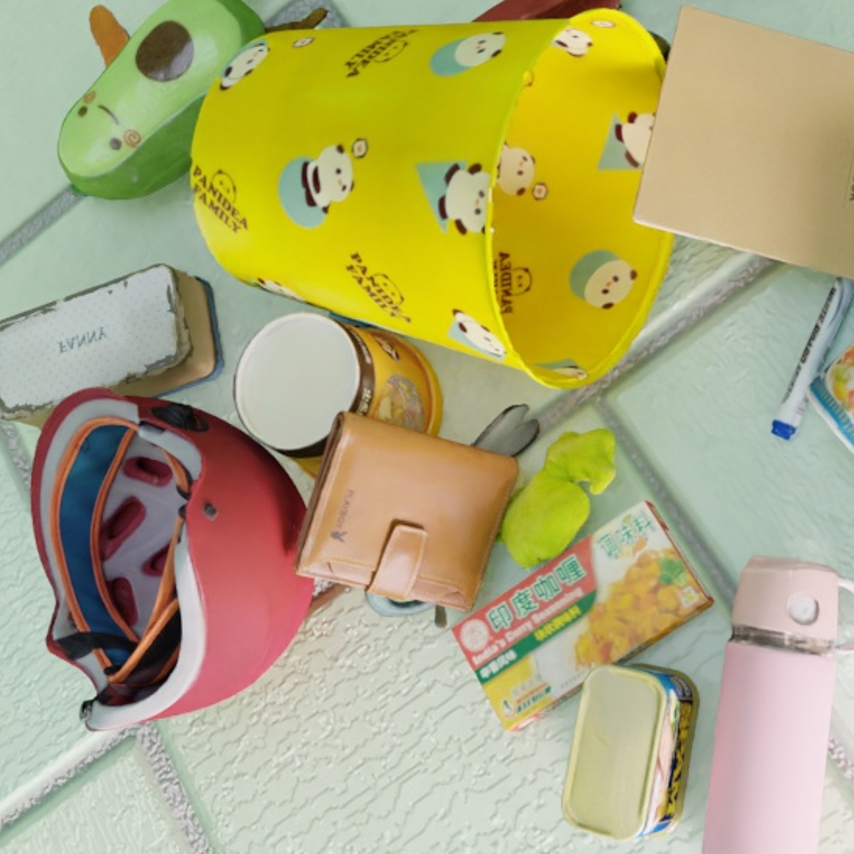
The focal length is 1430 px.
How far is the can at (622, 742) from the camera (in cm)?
85.9
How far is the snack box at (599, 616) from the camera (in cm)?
92.0
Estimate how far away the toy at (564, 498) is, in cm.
93.4
